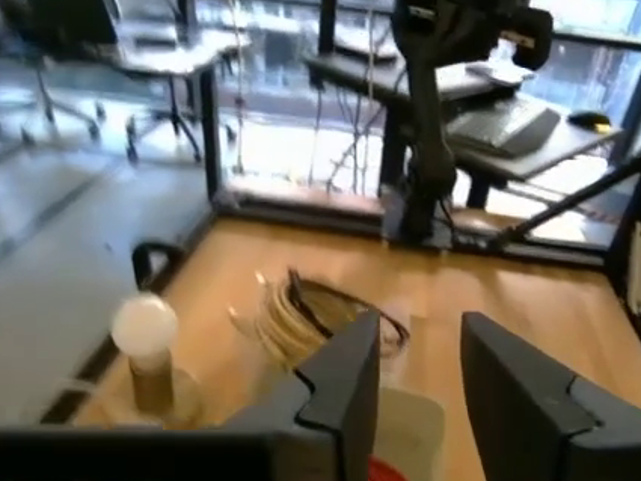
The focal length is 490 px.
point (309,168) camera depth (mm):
2819
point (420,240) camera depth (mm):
855
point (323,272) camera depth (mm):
799
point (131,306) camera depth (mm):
480
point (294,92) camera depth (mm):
3548
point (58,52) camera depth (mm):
2021
